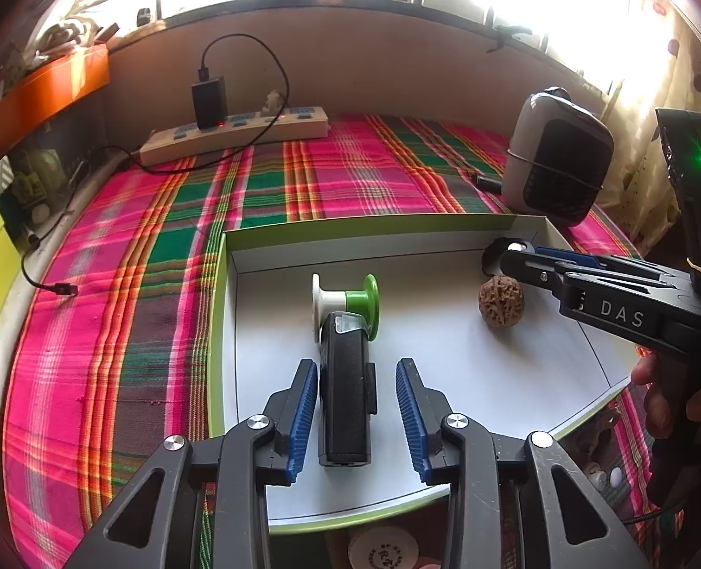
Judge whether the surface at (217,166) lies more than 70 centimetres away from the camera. no
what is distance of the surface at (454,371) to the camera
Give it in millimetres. 141 millimetres
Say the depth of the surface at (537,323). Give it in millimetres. 165 millimetres
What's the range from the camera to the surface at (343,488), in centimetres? 10.1 centimetres
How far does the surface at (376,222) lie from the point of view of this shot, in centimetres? 16.7 centimetres
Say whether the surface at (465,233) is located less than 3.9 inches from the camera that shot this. no
